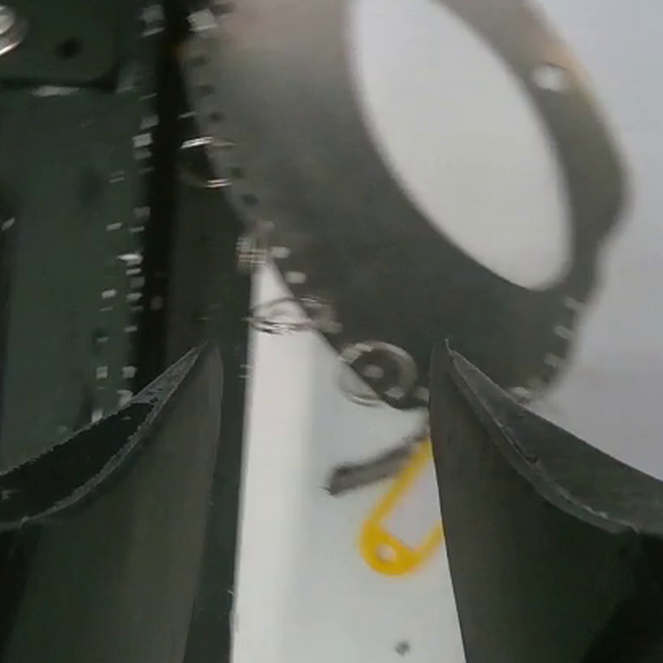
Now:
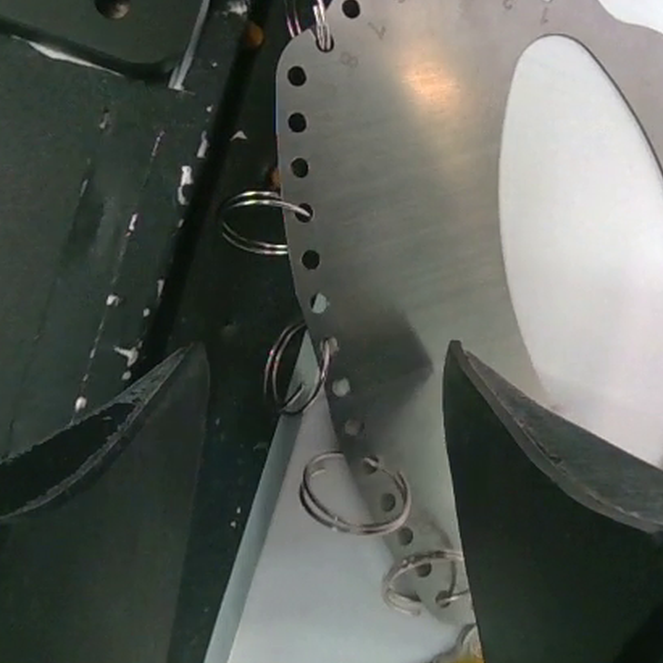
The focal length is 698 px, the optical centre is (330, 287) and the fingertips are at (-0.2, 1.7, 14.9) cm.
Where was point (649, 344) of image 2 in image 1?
[523, 178]
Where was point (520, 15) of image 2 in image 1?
out of view
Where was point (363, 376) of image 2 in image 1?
[312, 268]
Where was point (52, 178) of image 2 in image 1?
[65, 162]
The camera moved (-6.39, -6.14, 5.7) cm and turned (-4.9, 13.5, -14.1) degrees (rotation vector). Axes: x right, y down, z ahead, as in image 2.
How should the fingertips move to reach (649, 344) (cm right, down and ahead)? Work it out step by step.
In image 1: (523, 178)
Lens distortion: small
Without the rotation = (523, 178) rotated by (4.9, -13.5, 14.1) degrees = (384, 151)
Shift in x = 384 − 649 = -265 px
Pixels from centre = 384 − 330 = 54 px
Depth = (focal length × move right − pixels from centre × move ahead) ÷ shift = (698 × (-6.39) − 54 × 5.7) ÷ (-265) = (-4460.22 − 307.8) ÷ (-265) = -4768.02 ÷ (-265) = 18.0 cm
Right of the camera = (x − centre x) × depth ÷ focal length = (649 − 330) × 18.0 ÷ 698 = 8.2 cm
Down from the camera = (y − centre y) × depth ÷ focal length = (344 − 287) × 18.0 ÷ 698 = 1.5 cm
Offset = (right, down, depth) − fingertips = (8.2, 1.5, 18.0) − (-0.2, 1.7, 14.9) = (8.4, -0.2, 3.1) cm
Would the fingertips close on that exact spot? no
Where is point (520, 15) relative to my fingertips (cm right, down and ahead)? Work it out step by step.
In image 1: out of view, so can't triangulate
Estimated depth ≈ 16.2 cm
Right of the camera = (x − centre x) × depth ÷ focal length = (520 − 330) × 16.2 ÷ 698 = 4.4 cm
Down from the camera = (y − centre y) × depth ÷ focal length = (15 − 287) × 16.2 ÷ 698 = -6.3 cm
Offset = (right, down, depth) − fingertips = (4.4, -6.3, 16.2) − (-0.2, 1.7, 14.9) = (4.6, -8.0, 1.3) cm
Would the fingertips close on that exact spot? no
